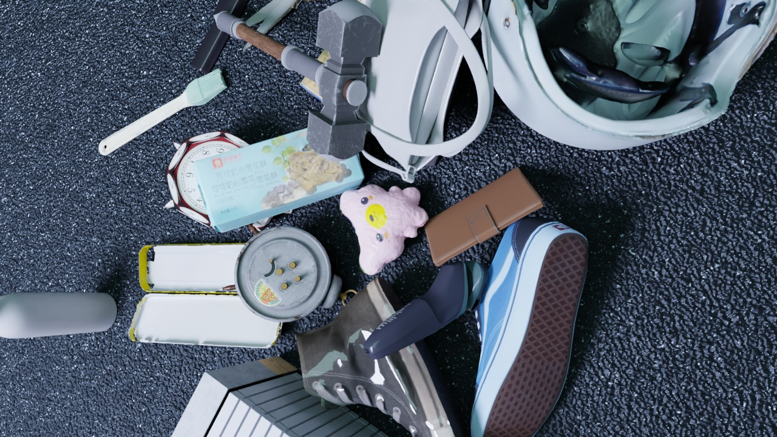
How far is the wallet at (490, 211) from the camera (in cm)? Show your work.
Edge pixels: (429, 250), (533, 187)
True span ≈ 12.5 cm
Span in pixels = √((533 − 429)² + (250 − 187)²) = 122 px
Focal length ≈ 560 px
Depth = focal length × true span ÷ span in pixels = 560 × 12.5 ÷ 122 = 57.4 cm
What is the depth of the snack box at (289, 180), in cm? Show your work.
Edge pixels: (204, 204), (358, 156)
True span ≈ 18.0 cm
Span in pixels = √((358 − 204)² + (204 − 156)²) = 161 px
Depth = focal length × true span ÷ span in pixels = 560 × 18.0 ÷ 161 = 62.6 cm
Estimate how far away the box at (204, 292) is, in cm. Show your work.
Edge pixels: (130, 323), (282, 323)
True span ≈ 18.6 cm
Span in pixels = 282 − 130 = 152 px
Depth = focal length × true span ÷ span in pixels = 560 × 18.6 ÷ 152 = 68.5 cm
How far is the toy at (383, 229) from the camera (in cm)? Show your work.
Edge pixels: (347, 190), (376, 274)
True span ≈ 9.7 cm
Span in pixels = √((376 − 347)² + (274 − 190)²) = 89 px
Depth = focal length × true span ÷ span in pixels = 560 × 9.7 ÷ 89 = 61.0 cm
